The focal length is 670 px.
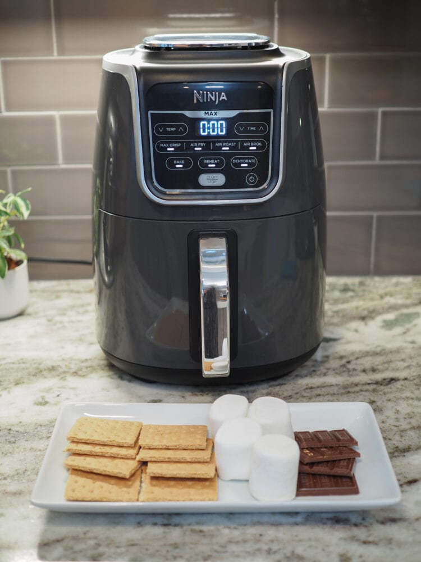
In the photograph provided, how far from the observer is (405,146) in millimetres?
1029

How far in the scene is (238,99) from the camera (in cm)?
65

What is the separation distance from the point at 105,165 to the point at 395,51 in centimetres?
51

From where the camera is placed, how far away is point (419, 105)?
3.31ft

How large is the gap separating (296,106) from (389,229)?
0.46m

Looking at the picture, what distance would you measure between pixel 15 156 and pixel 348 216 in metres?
0.53

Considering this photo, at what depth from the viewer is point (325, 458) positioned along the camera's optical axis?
609 mm

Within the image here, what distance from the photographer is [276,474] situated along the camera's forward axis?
0.56 meters

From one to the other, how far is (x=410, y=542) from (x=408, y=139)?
665 mm

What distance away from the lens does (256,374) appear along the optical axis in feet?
2.45

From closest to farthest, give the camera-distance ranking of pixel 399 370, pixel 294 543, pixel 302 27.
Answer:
pixel 294 543
pixel 399 370
pixel 302 27

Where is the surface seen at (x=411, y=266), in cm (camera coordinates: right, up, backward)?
(33, 2, -110)

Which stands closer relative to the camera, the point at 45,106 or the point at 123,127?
the point at 123,127

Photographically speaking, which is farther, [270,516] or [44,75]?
[44,75]

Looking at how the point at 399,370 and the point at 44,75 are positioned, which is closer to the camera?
the point at 399,370

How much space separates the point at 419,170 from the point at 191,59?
0.52m

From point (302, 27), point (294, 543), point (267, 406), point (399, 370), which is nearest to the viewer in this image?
point (294, 543)

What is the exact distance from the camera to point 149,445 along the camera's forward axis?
616mm

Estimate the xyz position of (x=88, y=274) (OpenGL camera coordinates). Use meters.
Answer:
(-0.20, 0.01, -1.10)

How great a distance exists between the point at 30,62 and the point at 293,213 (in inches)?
20.2

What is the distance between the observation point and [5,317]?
3.11 feet

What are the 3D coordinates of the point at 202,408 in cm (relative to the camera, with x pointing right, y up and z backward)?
(-1, -13, -71)

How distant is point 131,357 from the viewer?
751 millimetres
